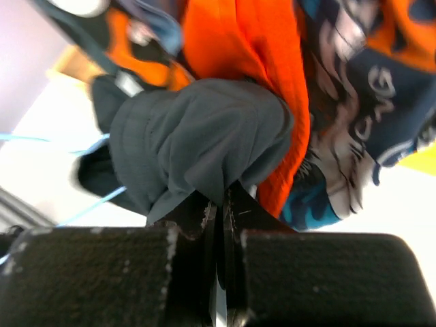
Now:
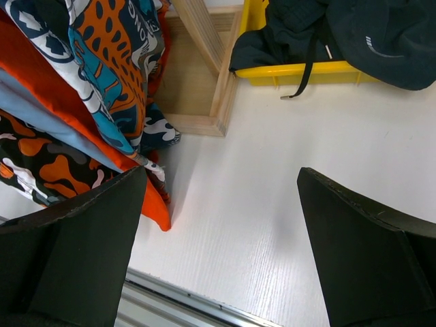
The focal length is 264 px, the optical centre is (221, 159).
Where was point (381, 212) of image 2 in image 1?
on the gripper
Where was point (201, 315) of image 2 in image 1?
out of view
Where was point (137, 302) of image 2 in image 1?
out of view
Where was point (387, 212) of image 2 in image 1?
on the gripper
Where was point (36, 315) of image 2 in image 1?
on the gripper
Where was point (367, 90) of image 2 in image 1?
out of view
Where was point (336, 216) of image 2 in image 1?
on the gripper
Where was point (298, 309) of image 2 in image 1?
out of view
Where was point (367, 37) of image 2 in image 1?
out of view
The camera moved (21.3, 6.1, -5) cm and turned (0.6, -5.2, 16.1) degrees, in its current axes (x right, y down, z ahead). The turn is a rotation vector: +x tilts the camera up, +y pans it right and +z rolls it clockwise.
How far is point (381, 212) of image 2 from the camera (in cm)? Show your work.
In image 1: it moves with the camera, so can't triangulate
Estimated depth ~ 8.4 cm
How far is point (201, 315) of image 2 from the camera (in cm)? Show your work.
In image 1: out of view, so can't triangulate
Estimated depth ~ 39.1 cm
